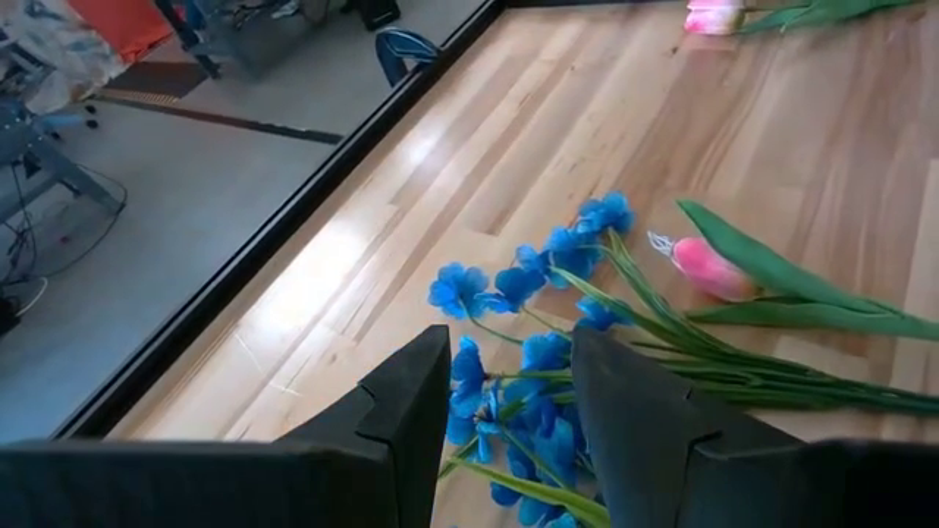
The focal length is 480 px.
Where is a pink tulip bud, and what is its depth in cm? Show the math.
Position in the image: (712, 273)
Opposite edges: (675, 242), (743, 300)
Size in pixels = sqrt((743 - 675)^2 + (300 - 242)^2) = 89 px
True size: about 4.5 cm
Distance from the camera = focal length * true size / size in pixels = 480 * 4.5 / 89 = 24.3 cm
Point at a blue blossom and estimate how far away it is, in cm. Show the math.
Position in the image: (458, 286)
Opposite edges: (453, 316), (464, 269)
Size in pixels = sqrt((464 - 453)^2 + (316 - 269)^2) = 48 px
True size: about 3.0 cm
Distance from the camera = focal length * true size / size in pixels = 480 * 3.0 / 48 = 30.0 cm
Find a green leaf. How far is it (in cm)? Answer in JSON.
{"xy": [572, 499], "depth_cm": 18.9}
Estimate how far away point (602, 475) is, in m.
0.09
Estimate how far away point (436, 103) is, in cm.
48.4
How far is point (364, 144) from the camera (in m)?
0.47
